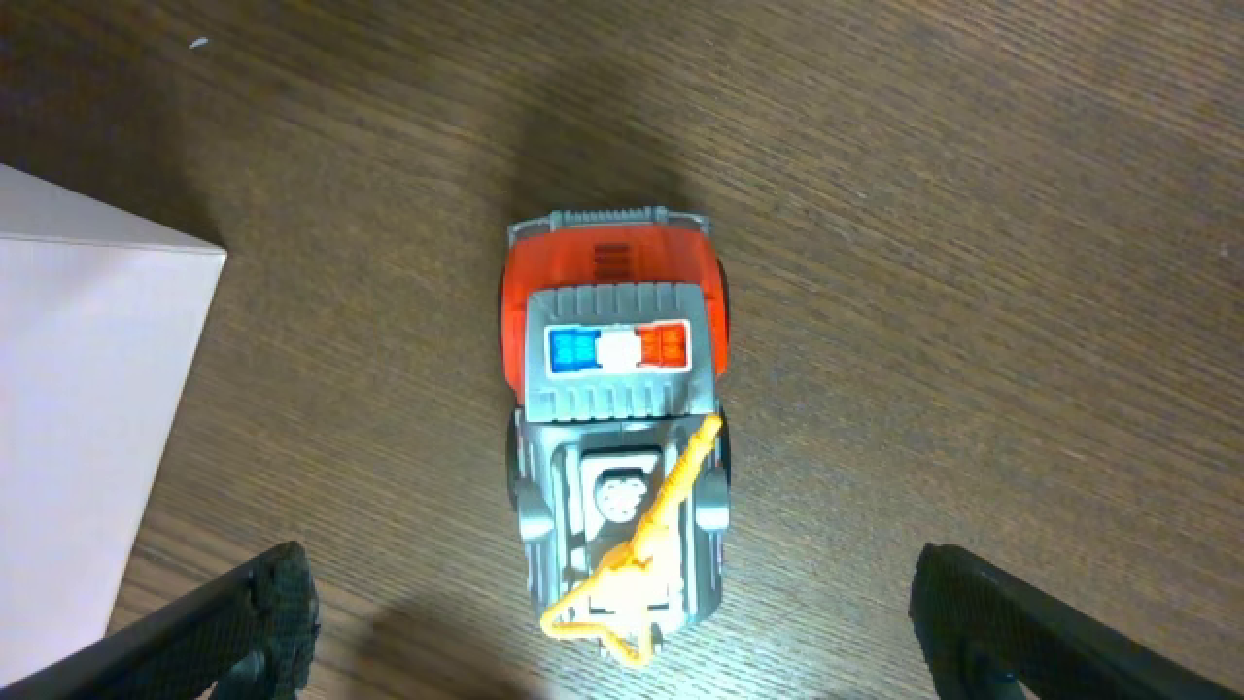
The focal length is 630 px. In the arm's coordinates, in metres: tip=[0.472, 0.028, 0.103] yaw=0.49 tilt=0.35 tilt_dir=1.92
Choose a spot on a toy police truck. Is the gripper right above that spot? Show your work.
Toy police truck: pixel (621, 467)
Going straight down, the gripper lands at: (607, 500)
Error right in the picture ≈ 0.003 m
Error up in the picture ≈ 0.006 m
Picture right, in the arm's axes = (cos(yaw), sin(yaw)) = (cos(0.49), sin(0.49)) = (0.882, 0.471)
Picture up, in the arm's axes = (-sin(yaw), cos(yaw)) = (-0.471, 0.882)
Move = error right * picture right + error up * picture up = 0.003 * (0.882, 0.471) + 0.006 * (-0.471, 0.882) = (0.000, 0.007) m
Target = tip + move = (0.472, 0.028) + (0.000, 0.007) = (0.472, 0.035) m
Length of the move = sqrt(0.000^2 + 0.007^2) = 0.007 m
Lined up (within 0.02 m)? 0.007 < 0.02, so yes
